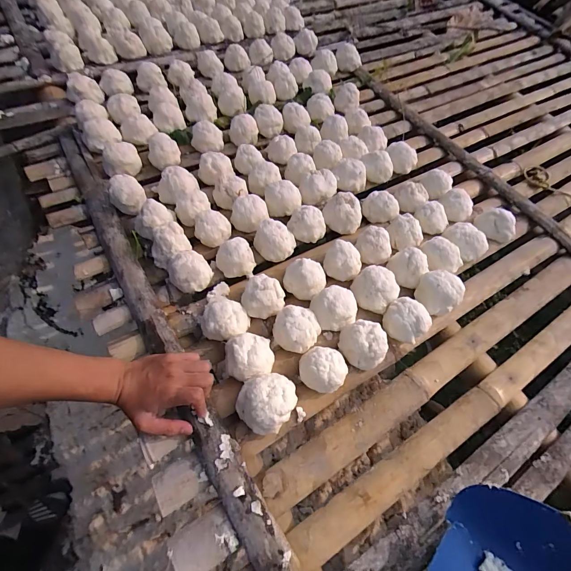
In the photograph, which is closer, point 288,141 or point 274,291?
point 274,291

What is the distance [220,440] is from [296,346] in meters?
0.17

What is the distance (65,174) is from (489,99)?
117.3 cm

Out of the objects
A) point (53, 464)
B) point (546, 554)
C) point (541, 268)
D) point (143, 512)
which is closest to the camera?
point (546, 554)

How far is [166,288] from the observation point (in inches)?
23.37

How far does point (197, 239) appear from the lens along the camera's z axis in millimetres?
634

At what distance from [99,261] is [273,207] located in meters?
0.33

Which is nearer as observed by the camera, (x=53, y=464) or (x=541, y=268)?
(x=541, y=268)

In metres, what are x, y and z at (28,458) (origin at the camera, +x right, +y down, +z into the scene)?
(-0.813, 0.548, 1.080)

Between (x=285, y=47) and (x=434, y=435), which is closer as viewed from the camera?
(x=434, y=435)

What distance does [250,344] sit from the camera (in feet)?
1.66

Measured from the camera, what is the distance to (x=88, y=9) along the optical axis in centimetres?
94.5

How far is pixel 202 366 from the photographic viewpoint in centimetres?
48.0

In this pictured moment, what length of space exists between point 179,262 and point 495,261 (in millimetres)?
619

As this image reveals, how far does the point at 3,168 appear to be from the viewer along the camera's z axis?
61.10 inches

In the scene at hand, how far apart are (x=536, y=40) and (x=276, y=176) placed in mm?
1273

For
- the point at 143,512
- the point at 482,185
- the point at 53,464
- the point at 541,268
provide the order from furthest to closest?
the point at 53,464 > the point at 143,512 > the point at 482,185 > the point at 541,268

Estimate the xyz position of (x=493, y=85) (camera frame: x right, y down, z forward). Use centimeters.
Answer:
(66.3, -64.0, 109.3)

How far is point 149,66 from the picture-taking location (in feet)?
2.69

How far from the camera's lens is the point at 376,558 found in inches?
16.83

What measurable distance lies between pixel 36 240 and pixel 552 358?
69.82 inches

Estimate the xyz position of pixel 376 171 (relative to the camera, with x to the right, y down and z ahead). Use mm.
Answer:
(200, -249, 747)

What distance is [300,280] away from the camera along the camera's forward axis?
581mm
